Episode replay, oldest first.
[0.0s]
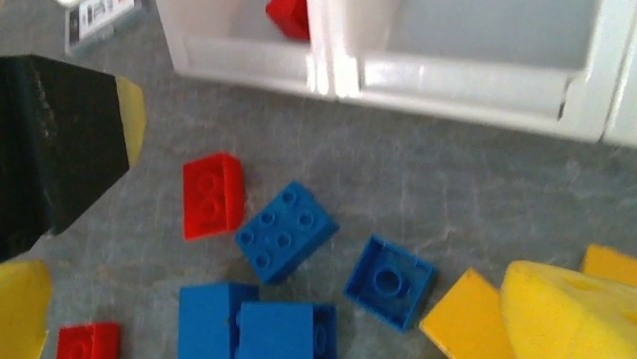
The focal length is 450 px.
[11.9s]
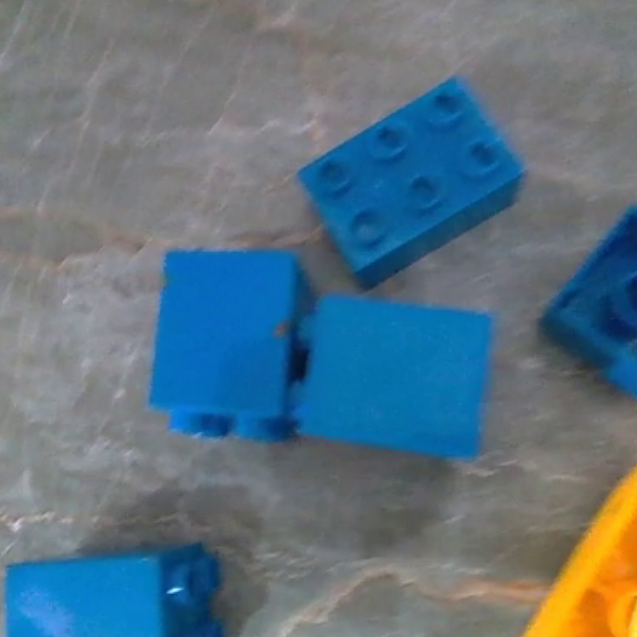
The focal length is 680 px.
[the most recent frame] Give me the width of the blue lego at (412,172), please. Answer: Probably around 34 millimeters.
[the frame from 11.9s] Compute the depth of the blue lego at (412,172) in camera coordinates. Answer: 167 millimeters.
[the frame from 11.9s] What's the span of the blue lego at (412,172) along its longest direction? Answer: 48 millimeters or so.
